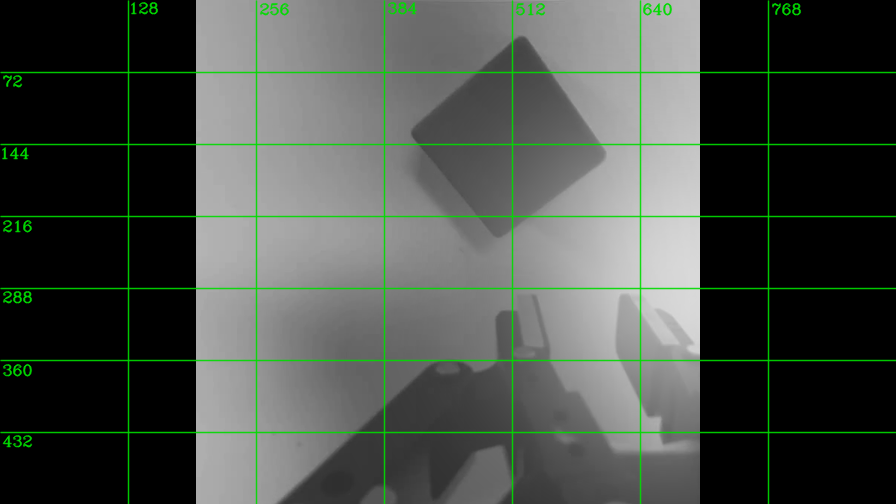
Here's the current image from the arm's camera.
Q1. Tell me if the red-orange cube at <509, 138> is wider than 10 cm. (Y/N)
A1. N.

